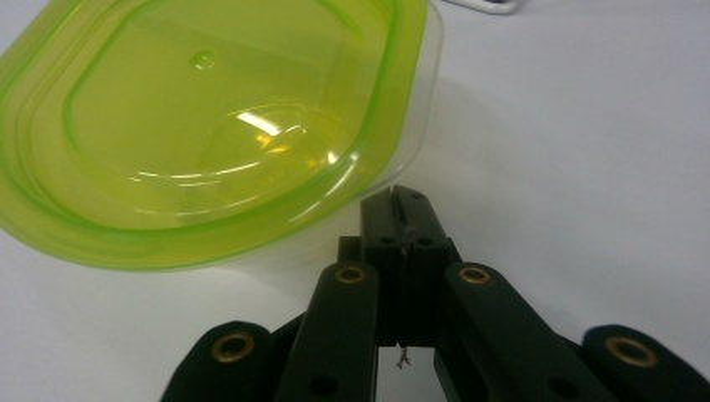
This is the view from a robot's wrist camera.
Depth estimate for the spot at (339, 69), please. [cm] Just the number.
15.8
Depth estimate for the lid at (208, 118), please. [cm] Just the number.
15.3
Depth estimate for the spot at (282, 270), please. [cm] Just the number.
10.7
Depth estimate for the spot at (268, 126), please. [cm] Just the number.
14.4
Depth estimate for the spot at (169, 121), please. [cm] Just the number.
15.7
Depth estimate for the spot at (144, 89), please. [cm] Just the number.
16.8
